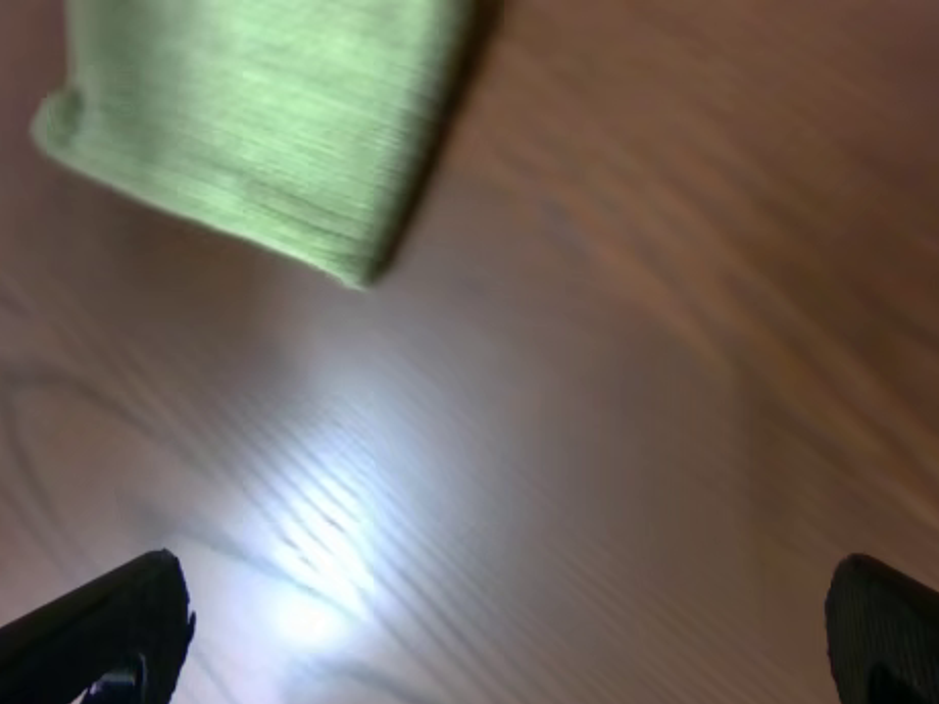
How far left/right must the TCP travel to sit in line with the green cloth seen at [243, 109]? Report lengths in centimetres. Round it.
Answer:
left: 10 centimetres
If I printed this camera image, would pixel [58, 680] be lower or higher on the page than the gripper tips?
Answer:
lower
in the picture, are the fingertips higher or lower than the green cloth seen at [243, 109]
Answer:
lower
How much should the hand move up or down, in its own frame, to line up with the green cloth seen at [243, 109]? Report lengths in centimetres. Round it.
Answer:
up: 5 centimetres
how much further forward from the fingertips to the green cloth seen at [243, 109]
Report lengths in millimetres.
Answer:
about 208 millimetres
